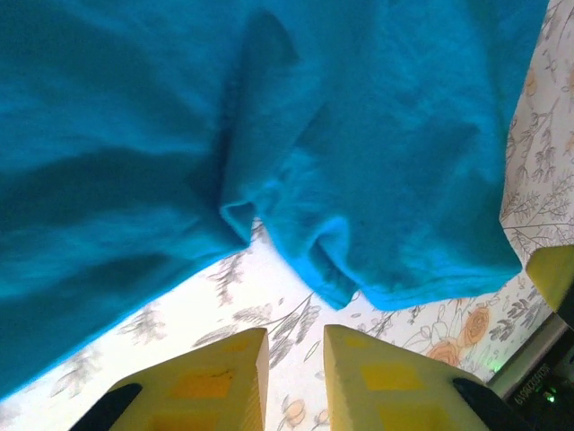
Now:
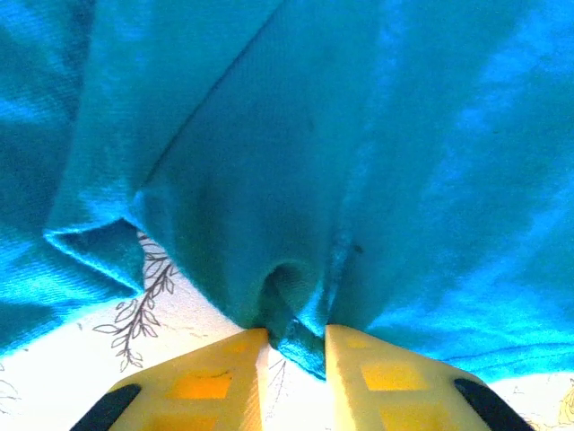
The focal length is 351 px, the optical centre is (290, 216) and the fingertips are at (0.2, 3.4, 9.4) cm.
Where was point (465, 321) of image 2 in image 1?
[410, 263]
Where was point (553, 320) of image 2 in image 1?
[456, 259]
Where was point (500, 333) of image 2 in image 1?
[429, 270]
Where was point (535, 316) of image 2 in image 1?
[446, 257]
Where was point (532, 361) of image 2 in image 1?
[445, 288]
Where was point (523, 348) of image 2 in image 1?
[440, 279]
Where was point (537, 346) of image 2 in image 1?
[448, 277]
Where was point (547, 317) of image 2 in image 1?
[452, 258]
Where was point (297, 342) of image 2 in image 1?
[330, 283]
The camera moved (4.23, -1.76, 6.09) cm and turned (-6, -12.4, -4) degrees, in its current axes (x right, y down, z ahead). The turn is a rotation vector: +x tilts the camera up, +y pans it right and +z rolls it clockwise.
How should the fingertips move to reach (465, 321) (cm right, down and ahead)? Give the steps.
In image 1: (410, 263)
Lens distortion: small
Without the rotation = (410, 263) rotated by (6, 12.4, 4) degrees = (499, 241)
Shift in y = 241 - 321 = -80 px
Pixels from centre = 241 - 216 = 25 px
Depth = (focal length * move down - pixels from centre * move ahead) / shift = (351 * (-1.76) - 25 * 6.09) / (-80) = (-617.76 - 152.25) / (-80) = -770.01 / (-80) = 9.6 cm
Right of the camera = (x - centre x) * depth / focal length = (465 - 290) * 9.6 / 351 = 4.8 cm
Down from the camera = (y - centre y) * depth / focal length = (321 - 216) * 9.6 / 351 = 2.9 cm
Offset = (right, down, depth) - fingertips = (4.8, 2.9, 9.6) - (0.2, 3.4, 9.4) = (4.6, -0.5, 0.2) cm
Is that point where the fingertips would close? maybe
